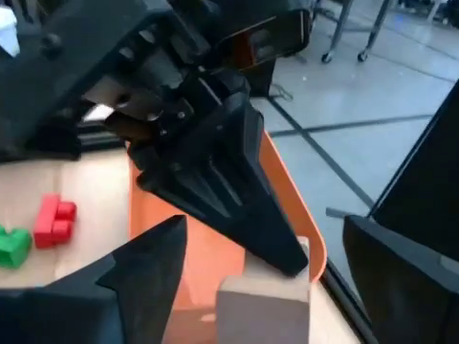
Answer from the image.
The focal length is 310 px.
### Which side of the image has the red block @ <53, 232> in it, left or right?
left

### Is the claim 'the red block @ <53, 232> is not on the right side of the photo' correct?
yes

